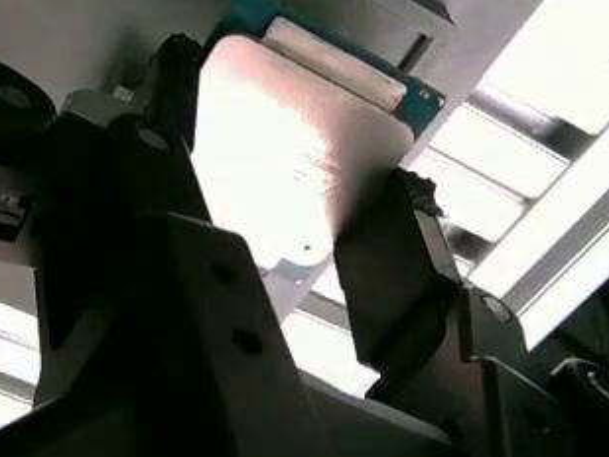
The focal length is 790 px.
The distance from the camera to pixel (62, 154) comes out to 107 millimeters.
The picture puts pixel (558, 428) at a depth of 99 millimeters.
Depth comparison of pixel (525, 58) and pixel (523, 379): the farther is pixel (525, 58).
Pixel (525, 58) lies at a distance from pixel (558, 428) of about 119 millimeters.
